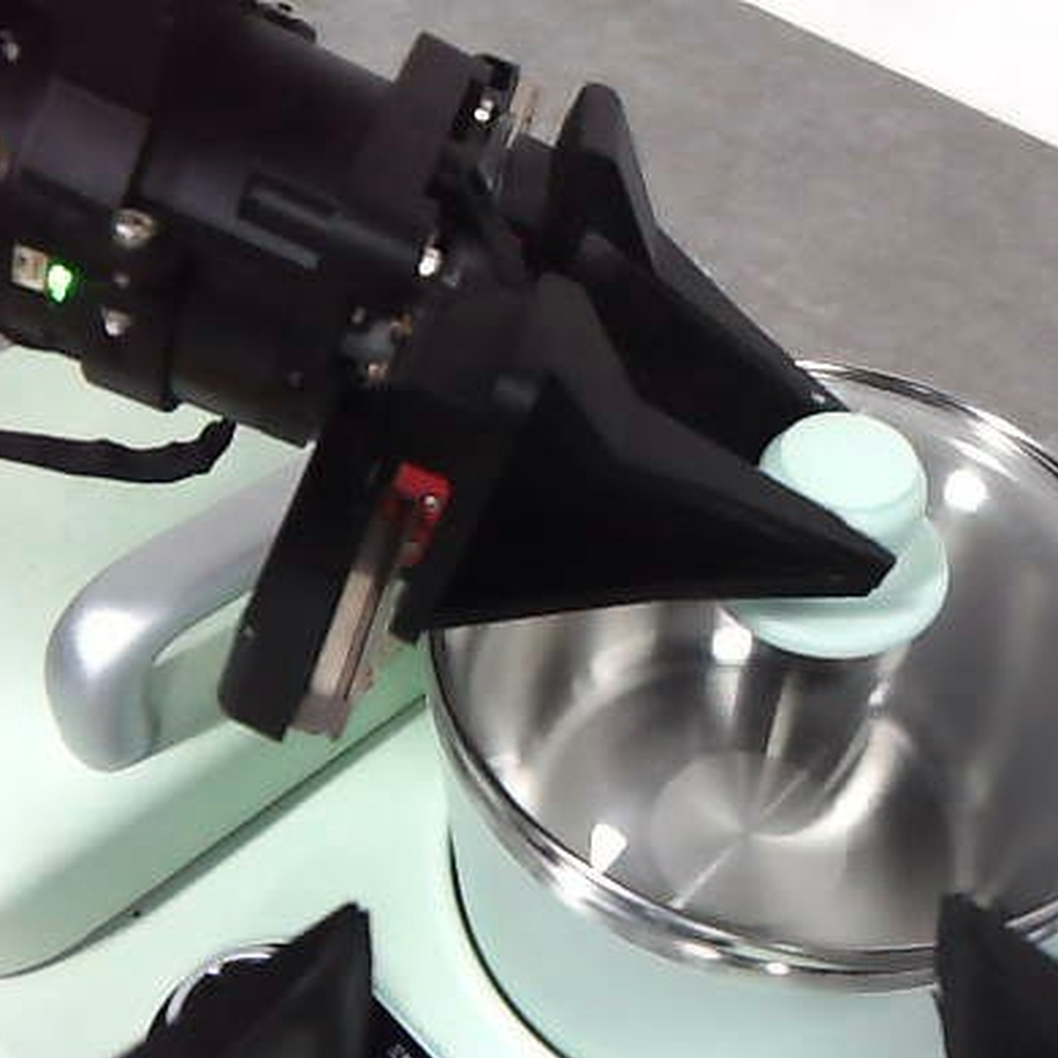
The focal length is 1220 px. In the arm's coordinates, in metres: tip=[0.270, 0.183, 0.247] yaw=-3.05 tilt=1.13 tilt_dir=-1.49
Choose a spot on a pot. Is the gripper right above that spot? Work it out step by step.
Pot: at (684, 788)
Where the gripper would land: below the picture
Offset right in the picture ≈ 0.012 m
Offset up in the picture ≈ 0.125 m
Picture right, in the arm's axes = (cos(yaw), sin(yaw)) = (cos(-3.05), sin(-3.05)) = (-0.996, -0.091)
Picture up, in the arm's axes = (-sin(yaw), cos(yaw)) = (0.091, -0.996)
Move = offset right × picture right + offset up × picture up = 0.012 × (-0.996, -0.091) + 0.125 × (0.091, -0.996) = (-0.001, -0.126) m
New position = tip + move = (0.270, 0.183) + (-0.001, -0.126) = (0.269, 0.057) m
Distance to move = √((-0.001)² + (-0.126)²) = 0.126 m
Lined up (within 0.02 m)? 0.126 ≥ 0.02, so no
